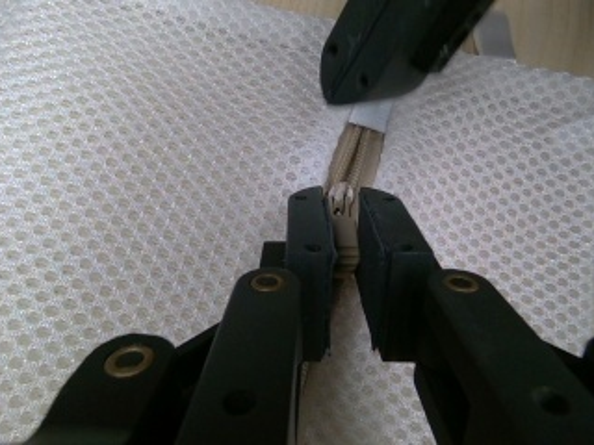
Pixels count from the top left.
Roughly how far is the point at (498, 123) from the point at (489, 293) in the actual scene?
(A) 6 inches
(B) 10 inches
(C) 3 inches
C
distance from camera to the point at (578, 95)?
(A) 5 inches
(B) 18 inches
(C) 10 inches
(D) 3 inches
A
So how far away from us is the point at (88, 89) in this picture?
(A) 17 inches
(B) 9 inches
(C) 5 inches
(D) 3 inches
C
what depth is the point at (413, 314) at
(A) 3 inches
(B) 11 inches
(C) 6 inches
A
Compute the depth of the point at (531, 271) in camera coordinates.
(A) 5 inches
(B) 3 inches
A
